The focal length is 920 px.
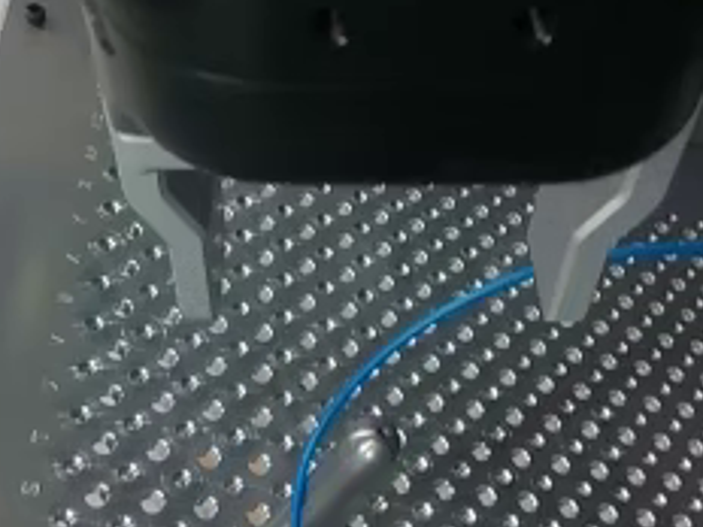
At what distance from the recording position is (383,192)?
0.47 metres

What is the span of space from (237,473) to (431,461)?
87 mm

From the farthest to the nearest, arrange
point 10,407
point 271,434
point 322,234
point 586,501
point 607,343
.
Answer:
point 607,343
point 322,234
point 586,501
point 271,434
point 10,407

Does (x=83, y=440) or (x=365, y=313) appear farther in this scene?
(x=365, y=313)

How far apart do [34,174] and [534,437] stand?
0.826 feet

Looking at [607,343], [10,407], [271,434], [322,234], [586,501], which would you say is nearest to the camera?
[10,407]

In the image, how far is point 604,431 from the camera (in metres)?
0.44

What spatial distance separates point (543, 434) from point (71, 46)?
0.951 ft

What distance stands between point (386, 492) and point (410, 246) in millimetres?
130

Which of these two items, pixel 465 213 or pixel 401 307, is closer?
pixel 401 307

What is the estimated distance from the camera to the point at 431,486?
0.39 metres

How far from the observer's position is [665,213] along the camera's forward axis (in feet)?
1.81

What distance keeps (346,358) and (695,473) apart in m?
0.18

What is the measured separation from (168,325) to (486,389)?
0.490 feet

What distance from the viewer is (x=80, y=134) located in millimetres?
415

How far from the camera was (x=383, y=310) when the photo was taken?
16.85 inches

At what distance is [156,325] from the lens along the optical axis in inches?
14.79

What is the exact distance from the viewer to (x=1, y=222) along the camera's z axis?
37.5cm

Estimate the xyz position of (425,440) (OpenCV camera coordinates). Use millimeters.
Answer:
(32, 76, 397)

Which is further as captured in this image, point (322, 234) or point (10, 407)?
point (322, 234)

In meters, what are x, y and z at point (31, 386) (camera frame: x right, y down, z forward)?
(-0.120, 0.046, 0.341)

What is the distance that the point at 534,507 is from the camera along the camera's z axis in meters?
0.40

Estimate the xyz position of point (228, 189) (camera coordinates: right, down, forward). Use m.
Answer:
(-0.058, -0.035, 0.432)
